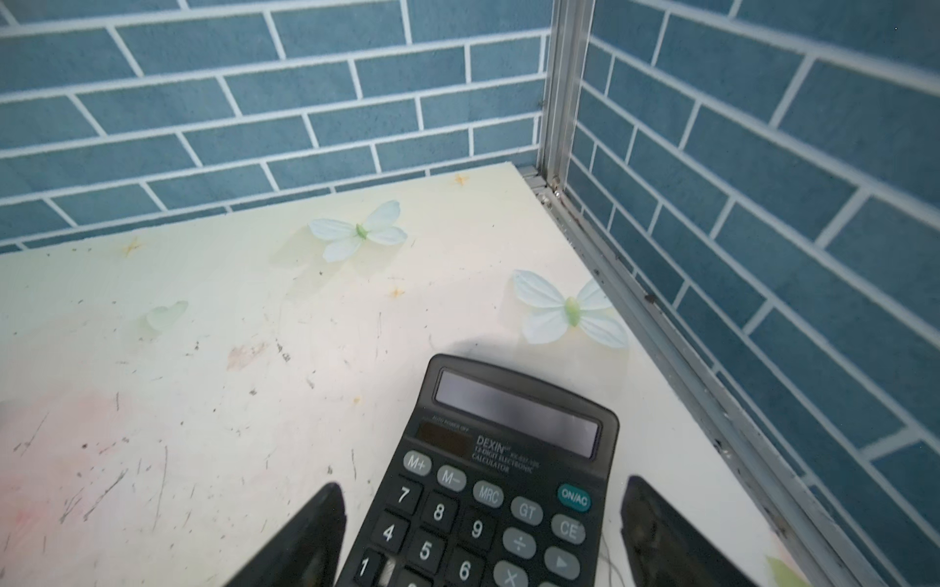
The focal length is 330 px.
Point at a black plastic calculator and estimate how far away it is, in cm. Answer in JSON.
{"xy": [508, 458], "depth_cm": 19.0}
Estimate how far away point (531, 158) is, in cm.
48.5
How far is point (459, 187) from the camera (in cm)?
42.5
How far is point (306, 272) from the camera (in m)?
0.333
